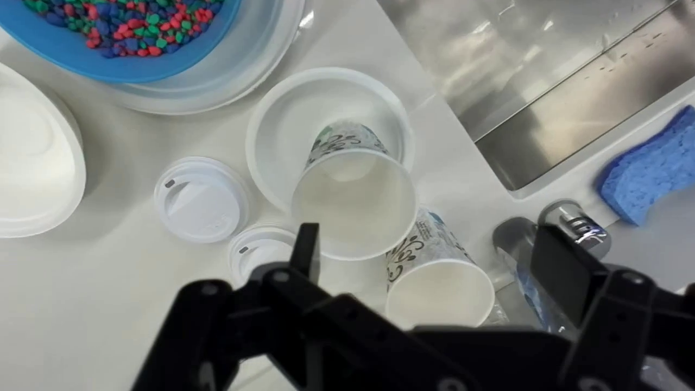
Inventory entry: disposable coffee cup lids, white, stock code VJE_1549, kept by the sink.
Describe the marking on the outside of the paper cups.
The white cups are printed with dark swirling designs.

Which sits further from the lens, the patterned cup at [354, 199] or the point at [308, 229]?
patterned cup at [354, 199]

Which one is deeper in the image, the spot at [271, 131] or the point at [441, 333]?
spot at [271, 131]

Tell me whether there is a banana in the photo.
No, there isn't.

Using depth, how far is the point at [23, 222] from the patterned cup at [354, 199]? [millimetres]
285

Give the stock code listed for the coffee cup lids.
VJE_1549

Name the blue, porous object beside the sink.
A sponge

